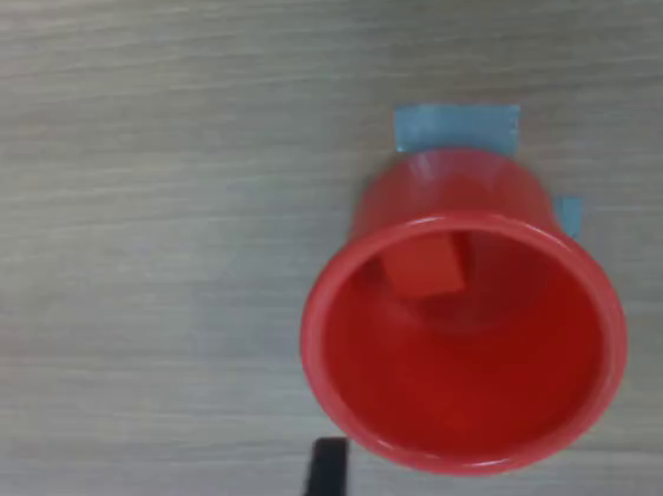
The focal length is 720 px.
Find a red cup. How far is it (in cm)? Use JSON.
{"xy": [465, 331], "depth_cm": 28.3}
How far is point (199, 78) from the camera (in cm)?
25.7
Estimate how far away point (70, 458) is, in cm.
34.5
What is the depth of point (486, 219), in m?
0.190
